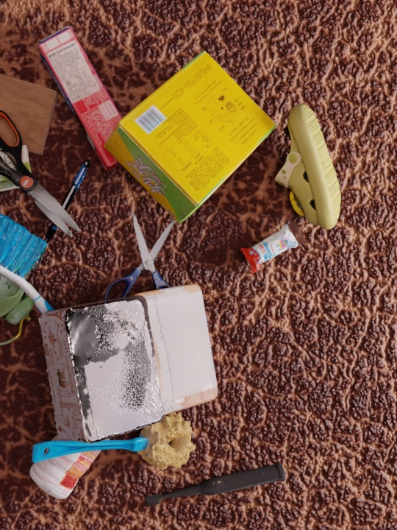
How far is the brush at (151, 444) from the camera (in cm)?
94.3
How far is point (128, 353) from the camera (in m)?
0.892
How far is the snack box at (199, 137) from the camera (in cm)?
96.5
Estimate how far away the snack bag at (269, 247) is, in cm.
102.9
